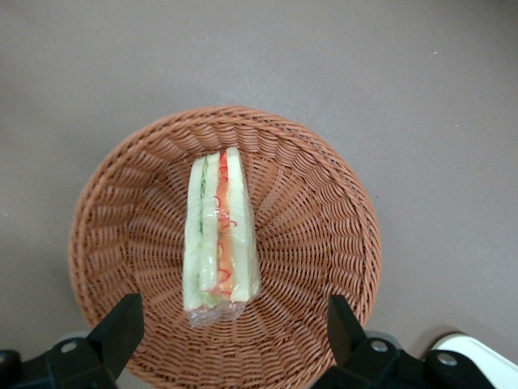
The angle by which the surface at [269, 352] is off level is 53°.
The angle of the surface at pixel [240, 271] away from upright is 56°.
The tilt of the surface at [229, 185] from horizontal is 45°.
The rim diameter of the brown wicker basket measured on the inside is 26.3 centimeters.
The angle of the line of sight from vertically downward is 8°.
